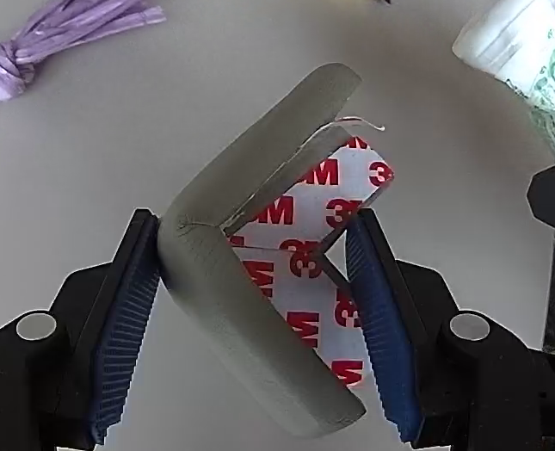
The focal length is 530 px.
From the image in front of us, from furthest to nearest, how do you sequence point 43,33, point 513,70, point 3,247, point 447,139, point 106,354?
point 447,139
point 43,33
point 3,247
point 513,70
point 106,354

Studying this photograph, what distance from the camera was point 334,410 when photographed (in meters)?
0.110

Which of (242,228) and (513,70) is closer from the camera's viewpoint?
(242,228)

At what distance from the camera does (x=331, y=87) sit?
0.128 m

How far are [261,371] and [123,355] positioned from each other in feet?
0.109

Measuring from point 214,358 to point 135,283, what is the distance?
0.103m

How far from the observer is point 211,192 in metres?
0.119

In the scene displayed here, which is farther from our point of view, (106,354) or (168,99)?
(168,99)

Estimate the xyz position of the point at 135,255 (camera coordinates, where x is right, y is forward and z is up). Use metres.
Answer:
(-0.029, 0.107, -0.007)

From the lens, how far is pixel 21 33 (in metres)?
0.229

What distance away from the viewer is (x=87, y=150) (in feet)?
0.711

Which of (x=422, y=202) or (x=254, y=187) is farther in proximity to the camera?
(x=422, y=202)

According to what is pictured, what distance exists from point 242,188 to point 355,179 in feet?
0.109

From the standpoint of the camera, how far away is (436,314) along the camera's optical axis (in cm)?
9.0

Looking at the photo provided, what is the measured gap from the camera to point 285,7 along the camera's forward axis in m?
0.288

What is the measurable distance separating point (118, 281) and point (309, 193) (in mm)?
59

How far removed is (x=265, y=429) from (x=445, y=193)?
0.477 ft

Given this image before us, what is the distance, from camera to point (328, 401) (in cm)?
11.1

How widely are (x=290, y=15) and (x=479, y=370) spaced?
25.6 cm

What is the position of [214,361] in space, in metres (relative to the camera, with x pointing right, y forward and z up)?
(-0.023, 0.197, -0.052)

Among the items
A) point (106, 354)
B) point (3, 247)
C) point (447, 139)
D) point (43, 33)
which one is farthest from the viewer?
point (447, 139)

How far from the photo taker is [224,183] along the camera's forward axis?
121mm

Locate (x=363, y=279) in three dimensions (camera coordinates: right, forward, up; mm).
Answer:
(18, 111, -12)
